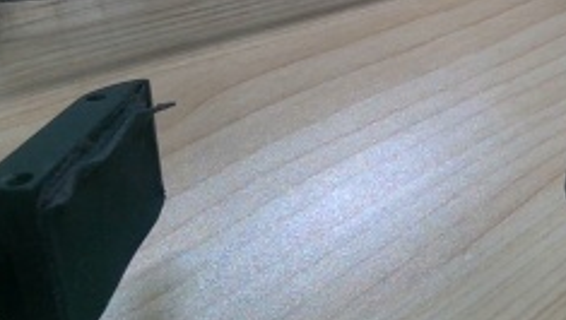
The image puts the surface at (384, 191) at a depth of 0.147 meters.
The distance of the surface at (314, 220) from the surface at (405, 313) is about 0.033 meters.
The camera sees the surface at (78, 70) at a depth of 0.155 meters.
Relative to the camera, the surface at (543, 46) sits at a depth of 0.190 meters.
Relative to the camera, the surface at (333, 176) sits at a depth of 0.148 meters.
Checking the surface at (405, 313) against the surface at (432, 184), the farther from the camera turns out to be the surface at (432, 184).
